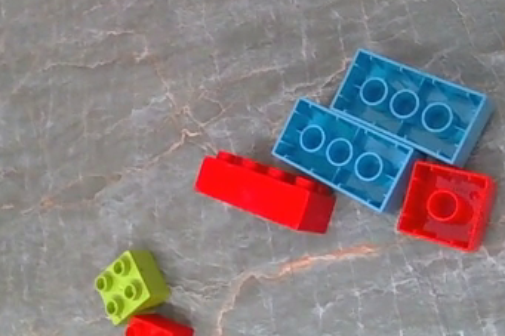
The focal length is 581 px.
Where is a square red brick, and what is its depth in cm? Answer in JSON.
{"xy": [444, 204], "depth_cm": 24.5}
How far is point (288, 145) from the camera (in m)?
0.289
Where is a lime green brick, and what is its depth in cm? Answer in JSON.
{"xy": [132, 286], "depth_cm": 32.0}
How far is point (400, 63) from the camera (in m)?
0.284
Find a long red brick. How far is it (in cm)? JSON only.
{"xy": [264, 191], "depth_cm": 27.7}
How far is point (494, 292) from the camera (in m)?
0.247
